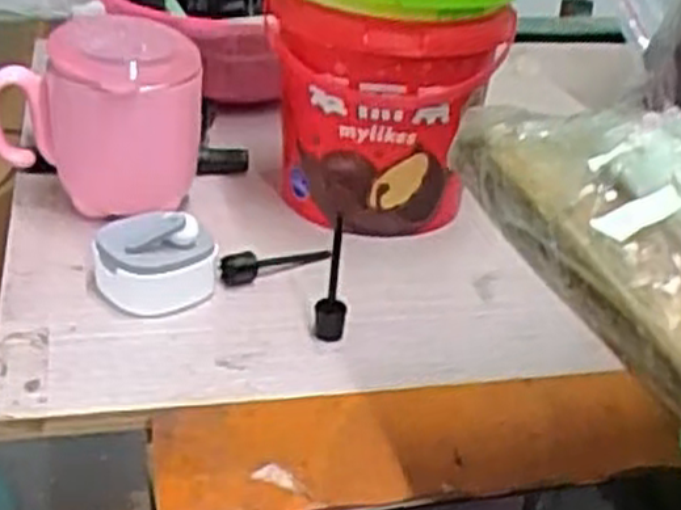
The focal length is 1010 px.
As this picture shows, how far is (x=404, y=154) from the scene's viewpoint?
1.766 ft

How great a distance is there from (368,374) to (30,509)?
3.483 feet

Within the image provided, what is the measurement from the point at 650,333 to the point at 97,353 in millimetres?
275

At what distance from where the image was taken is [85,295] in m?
0.492

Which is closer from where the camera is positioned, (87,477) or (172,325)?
(172,325)

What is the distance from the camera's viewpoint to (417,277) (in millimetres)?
530

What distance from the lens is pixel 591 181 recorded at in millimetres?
299

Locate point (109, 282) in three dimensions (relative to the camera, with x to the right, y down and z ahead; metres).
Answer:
(-0.108, 0.013, 0.478)

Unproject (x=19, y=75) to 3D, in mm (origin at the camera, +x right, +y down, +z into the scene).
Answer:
(-166, -93, 528)

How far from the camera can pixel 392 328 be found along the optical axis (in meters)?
0.487

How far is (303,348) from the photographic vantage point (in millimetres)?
466

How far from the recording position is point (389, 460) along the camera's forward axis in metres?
0.400

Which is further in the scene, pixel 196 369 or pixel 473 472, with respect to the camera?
pixel 196 369

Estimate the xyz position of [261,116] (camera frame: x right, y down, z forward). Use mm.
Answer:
(-54, -96, 700)

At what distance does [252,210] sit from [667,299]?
365mm

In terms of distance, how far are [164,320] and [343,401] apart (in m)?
0.098

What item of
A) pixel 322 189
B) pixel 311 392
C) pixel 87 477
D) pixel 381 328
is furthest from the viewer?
pixel 87 477

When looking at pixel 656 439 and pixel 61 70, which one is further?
pixel 61 70

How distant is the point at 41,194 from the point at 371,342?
0.223m

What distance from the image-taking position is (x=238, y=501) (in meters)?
0.375

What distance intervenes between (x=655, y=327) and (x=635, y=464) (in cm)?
16.4

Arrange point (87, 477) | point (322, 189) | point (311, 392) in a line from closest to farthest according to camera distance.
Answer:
point (311, 392)
point (322, 189)
point (87, 477)

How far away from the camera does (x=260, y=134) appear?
686 millimetres
